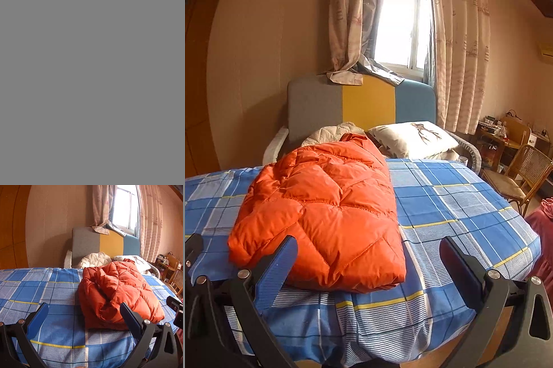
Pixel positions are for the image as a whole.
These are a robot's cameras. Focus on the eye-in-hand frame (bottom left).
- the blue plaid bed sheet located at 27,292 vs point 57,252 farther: point 57,252
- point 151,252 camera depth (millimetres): 1358
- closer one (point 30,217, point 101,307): point 101,307
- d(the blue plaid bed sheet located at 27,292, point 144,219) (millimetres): 1749
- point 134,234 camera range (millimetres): 1352
